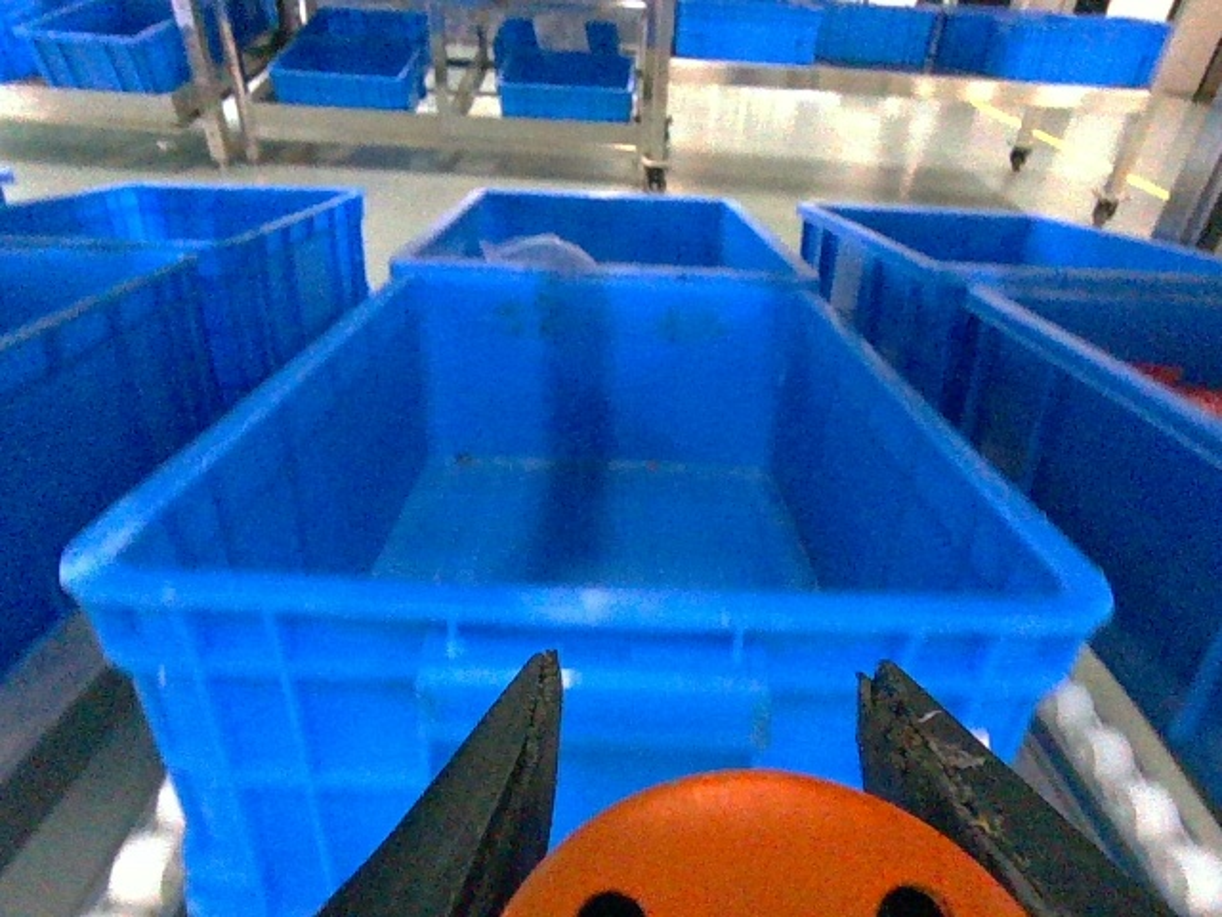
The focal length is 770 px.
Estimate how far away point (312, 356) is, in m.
0.406
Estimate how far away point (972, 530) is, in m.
0.305
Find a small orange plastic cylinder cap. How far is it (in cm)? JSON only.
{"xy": [736, 841], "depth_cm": 6.5}
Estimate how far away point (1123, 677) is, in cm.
44.7
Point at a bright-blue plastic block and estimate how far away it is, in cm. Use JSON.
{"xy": [663, 478], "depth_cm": 64.2}
